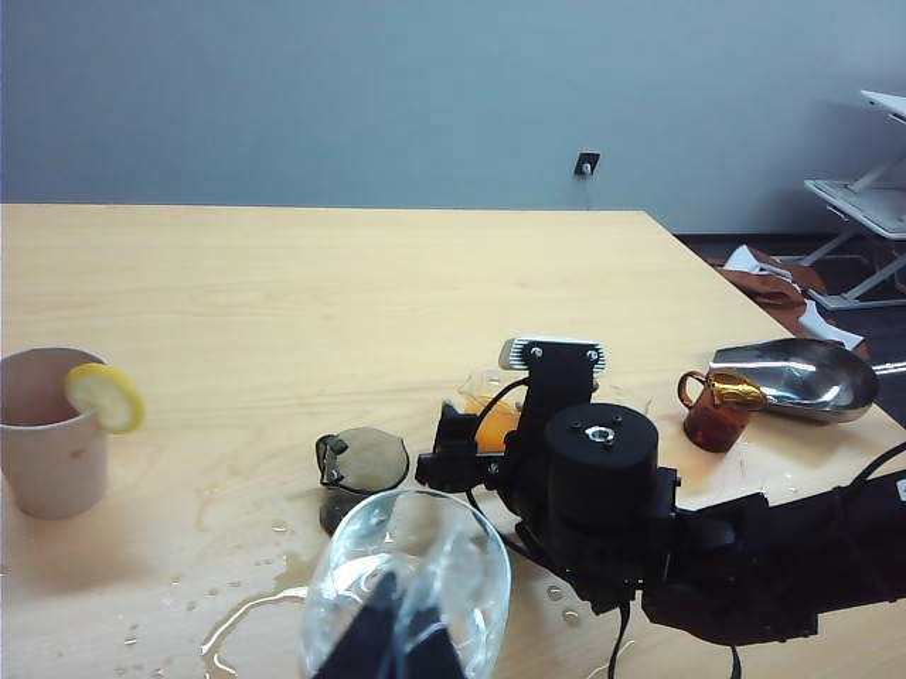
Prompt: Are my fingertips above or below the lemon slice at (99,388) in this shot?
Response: In the shot, the fingertips are below the lemon slice at (99,388).

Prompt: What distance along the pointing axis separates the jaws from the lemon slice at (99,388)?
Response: Approximately 24.5 cm.

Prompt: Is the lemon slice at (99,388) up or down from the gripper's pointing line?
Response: The gripper should go down.

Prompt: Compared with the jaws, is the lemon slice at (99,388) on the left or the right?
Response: I'd say left.

